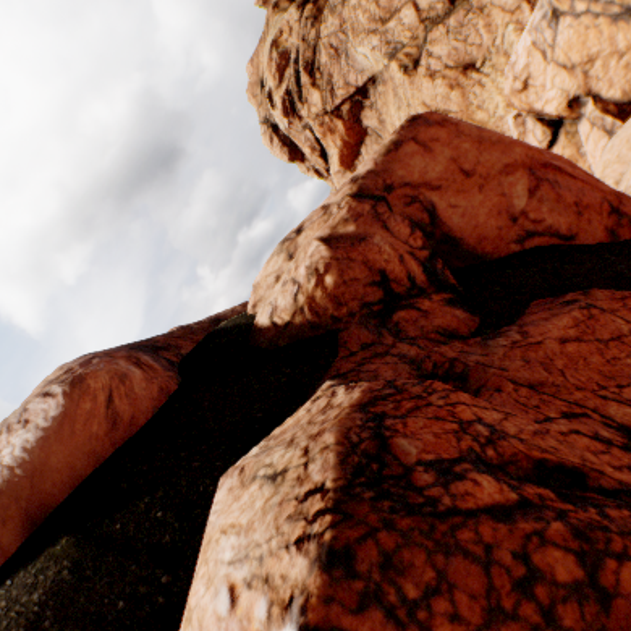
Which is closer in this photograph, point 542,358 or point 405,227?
point 542,358

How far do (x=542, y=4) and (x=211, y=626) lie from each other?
2896cm

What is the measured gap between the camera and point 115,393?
255 inches

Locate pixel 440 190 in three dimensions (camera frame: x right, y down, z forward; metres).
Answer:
(1.90, -1.87, 8.73)

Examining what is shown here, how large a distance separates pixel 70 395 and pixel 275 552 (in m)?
4.41

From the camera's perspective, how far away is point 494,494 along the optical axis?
117 inches

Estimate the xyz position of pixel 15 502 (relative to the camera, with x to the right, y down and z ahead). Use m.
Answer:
(-3.45, 2.15, 5.37)

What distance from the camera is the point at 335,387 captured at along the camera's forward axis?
197 inches

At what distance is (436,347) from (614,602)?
374 centimetres

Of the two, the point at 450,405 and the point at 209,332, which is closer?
the point at 450,405

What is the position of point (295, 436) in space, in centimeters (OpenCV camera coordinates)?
(-18, 100, 410)

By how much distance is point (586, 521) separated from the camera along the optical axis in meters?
2.88

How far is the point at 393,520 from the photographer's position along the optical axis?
278cm

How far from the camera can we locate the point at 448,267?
8.02m

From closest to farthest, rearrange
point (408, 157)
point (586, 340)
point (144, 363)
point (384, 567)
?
1. point (384, 567)
2. point (586, 340)
3. point (144, 363)
4. point (408, 157)

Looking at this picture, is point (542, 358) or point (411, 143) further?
point (411, 143)

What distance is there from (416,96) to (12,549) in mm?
34070

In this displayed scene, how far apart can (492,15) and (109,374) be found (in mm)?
32402

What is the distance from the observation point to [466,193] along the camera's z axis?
28.6 ft

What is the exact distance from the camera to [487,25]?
105 ft

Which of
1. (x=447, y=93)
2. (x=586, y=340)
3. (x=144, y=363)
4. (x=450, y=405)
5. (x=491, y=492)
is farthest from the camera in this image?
(x=447, y=93)

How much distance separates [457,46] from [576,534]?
3467 centimetres

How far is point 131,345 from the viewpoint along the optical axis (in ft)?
30.1
